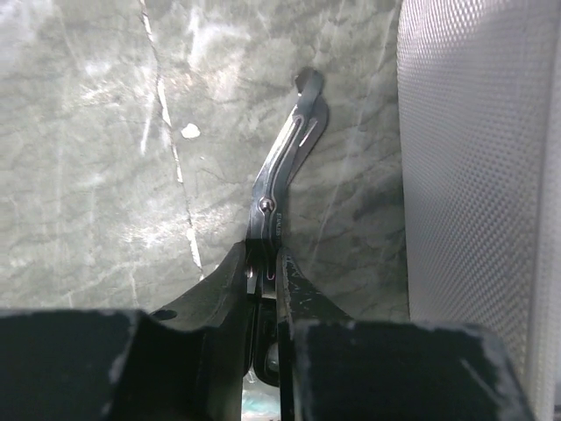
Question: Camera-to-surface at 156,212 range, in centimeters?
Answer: 15.0 centimeters

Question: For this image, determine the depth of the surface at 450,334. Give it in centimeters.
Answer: 3.4 centimeters

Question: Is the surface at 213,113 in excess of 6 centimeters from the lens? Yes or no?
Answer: Yes

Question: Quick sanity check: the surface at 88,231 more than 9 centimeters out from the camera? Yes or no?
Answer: Yes

